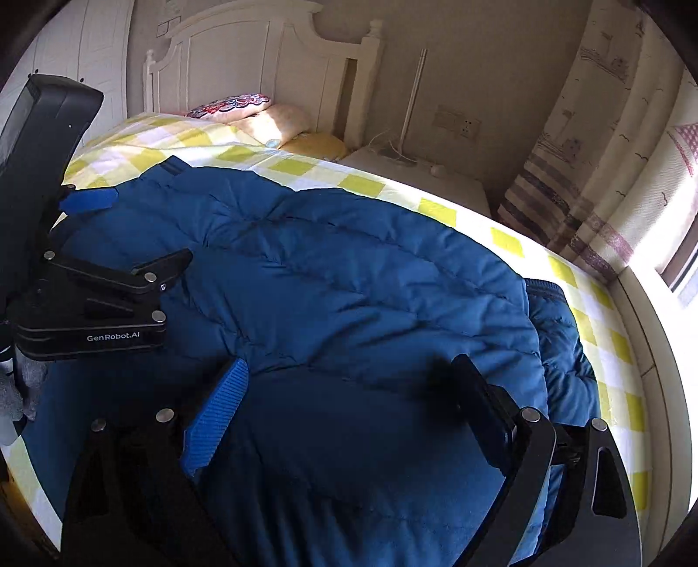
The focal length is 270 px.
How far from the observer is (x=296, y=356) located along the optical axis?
0.11m

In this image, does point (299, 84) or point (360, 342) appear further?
point (299, 84)

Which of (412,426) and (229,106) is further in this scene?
(229,106)

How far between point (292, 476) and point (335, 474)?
0.60 inches

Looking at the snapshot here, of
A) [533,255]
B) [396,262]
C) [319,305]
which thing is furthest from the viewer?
[533,255]

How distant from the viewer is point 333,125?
954 mm

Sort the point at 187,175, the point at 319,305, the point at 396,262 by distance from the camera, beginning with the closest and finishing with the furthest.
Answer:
the point at 319,305, the point at 396,262, the point at 187,175

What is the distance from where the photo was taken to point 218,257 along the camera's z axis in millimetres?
138

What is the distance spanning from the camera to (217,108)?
697 mm

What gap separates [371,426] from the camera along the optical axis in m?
0.09

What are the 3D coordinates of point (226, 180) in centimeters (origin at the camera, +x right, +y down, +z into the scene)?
(-11.0, -9.6, 20.6)

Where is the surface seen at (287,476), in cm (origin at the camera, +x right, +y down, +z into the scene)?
(-2.3, 6.6, 7.6)

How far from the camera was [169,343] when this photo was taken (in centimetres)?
10.2

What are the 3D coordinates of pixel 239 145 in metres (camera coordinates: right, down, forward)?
(-0.201, -0.256, 0.402)

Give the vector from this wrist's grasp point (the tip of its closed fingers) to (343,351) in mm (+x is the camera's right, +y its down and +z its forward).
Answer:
(-4, -11, -21)

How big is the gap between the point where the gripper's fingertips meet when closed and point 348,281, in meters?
0.04

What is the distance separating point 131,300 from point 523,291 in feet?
0.80

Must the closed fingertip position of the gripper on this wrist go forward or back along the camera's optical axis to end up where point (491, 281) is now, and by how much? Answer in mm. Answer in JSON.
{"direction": "forward", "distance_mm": 34}

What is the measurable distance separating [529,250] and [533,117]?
2.584 ft

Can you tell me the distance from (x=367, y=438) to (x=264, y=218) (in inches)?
6.30

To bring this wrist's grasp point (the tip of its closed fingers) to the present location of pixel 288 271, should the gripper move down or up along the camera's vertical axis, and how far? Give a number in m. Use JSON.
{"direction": "up", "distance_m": 0.045}

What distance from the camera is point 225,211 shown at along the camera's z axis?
18.2 centimetres

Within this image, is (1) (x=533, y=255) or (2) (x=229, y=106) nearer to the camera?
(1) (x=533, y=255)

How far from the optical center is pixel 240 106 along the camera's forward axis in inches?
28.95

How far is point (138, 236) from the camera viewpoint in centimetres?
14.1

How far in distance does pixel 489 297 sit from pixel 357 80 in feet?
3.35

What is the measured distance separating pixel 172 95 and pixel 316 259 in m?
1.76
